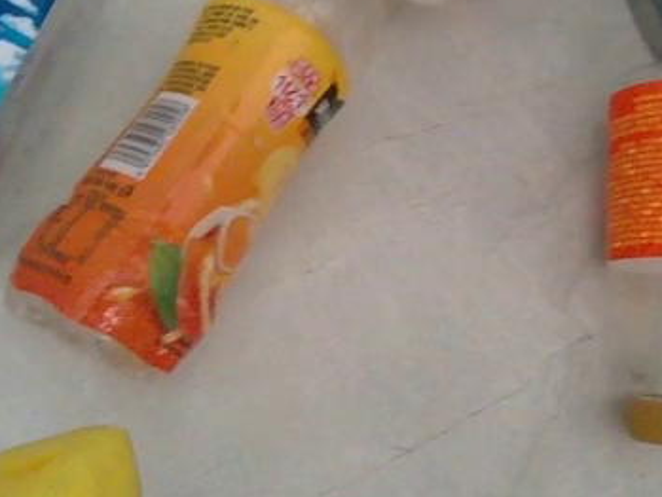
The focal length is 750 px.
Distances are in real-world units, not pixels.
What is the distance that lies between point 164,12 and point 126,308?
14.3 cm

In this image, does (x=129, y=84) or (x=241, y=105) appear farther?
(x=129, y=84)

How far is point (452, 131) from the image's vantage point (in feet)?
1.080

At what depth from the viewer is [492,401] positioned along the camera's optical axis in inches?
12.18

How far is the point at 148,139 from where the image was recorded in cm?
24.1

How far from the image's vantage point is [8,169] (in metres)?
0.285

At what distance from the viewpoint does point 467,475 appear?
30.1 centimetres

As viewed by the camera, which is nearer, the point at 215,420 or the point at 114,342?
the point at 114,342

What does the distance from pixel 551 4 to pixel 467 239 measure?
0.133 meters

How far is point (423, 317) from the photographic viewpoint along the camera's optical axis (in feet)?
1.017

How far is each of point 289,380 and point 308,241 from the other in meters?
0.055

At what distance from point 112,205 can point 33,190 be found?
69 mm

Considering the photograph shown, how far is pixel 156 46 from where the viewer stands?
0.307 meters

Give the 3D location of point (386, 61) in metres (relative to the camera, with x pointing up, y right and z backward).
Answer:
(0.084, 0.025, -0.329)

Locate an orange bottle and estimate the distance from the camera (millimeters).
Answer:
(184, 192), 236 millimeters

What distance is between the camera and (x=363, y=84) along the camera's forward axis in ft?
1.062

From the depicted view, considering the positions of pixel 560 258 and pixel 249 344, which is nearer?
pixel 249 344

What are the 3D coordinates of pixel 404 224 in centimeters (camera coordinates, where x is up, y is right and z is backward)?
(1.0, 3.2, -31.6)
